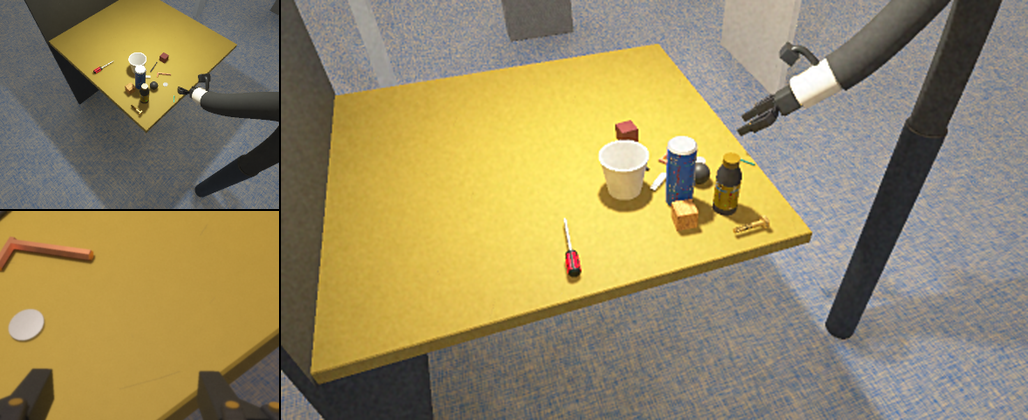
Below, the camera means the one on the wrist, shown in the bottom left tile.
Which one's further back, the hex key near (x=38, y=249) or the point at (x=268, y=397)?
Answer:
the point at (x=268, y=397)
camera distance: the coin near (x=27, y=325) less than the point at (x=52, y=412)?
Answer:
nope
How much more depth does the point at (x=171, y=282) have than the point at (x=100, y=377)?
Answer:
3.3 centimetres
